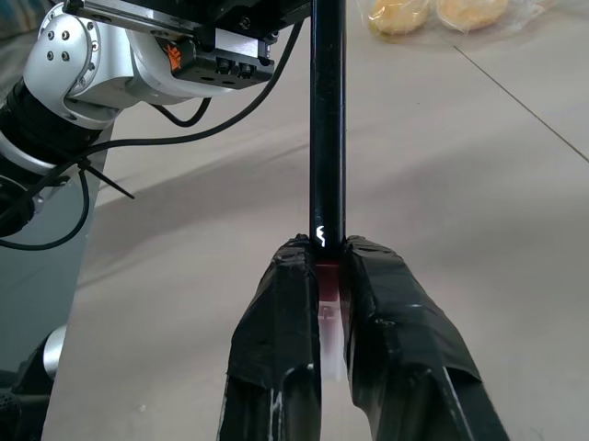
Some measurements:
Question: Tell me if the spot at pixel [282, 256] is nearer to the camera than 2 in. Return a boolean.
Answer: false

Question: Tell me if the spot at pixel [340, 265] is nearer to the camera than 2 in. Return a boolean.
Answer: false

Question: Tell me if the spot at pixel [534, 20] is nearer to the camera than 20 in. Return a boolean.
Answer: true

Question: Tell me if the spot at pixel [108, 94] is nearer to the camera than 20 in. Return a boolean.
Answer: true

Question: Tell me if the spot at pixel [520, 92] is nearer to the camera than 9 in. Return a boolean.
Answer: false

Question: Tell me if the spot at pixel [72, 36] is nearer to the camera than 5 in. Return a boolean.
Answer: false

